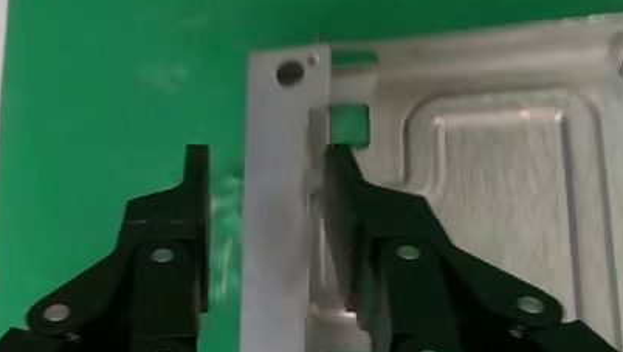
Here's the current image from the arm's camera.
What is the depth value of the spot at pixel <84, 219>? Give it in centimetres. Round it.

21cm.

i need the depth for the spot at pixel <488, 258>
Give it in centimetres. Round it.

18cm.

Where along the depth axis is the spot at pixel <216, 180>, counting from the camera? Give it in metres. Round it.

0.21m.

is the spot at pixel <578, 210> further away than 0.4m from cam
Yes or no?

No.

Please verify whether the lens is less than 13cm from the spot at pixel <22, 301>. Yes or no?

No.

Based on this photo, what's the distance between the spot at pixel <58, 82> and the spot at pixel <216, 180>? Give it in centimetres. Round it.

7cm.

